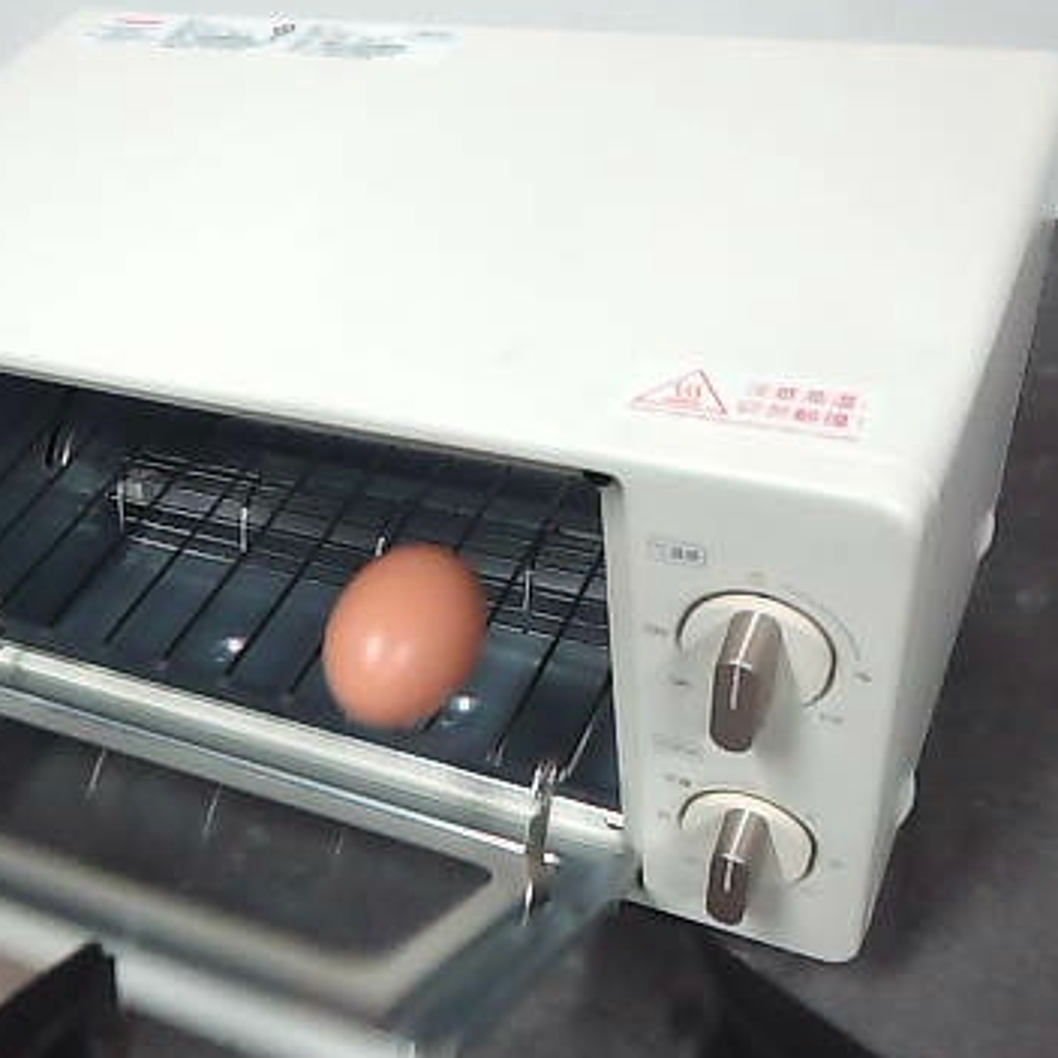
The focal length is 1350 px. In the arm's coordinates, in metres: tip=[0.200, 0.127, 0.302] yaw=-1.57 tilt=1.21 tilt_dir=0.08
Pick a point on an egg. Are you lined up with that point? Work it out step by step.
Egg: pixel (410, 614)
Going straight down, the gripper lands: below the image
Gap right in the image ~ -0.027 m
Gap up in the image ~ 0.235 m
Image right, in the arm's axes = (cos(yaw), sin(yaw)) = (cos(-1.57), sin(-1.57)) = (0.001, -1.000)
Image up, in the arm's axes = (-sin(yaw), cos(yaw)) = (1.000, 0.001)
Move = gap right * image right + gap up * image up = -0.027 * (0.001, -1.000) + 0.235 * (1.000, 0.001) = (0.235, 0.027) m
Target = tip + move = (0.200, 0.127) + (0.235, 0.027) = (0.435, 0.154) m
Distance to move = sqrt(0.235**2 + 0.027**2) = 0.237 m
Lined up (within 0.02 m)? 0.237 >= 0.02, so no
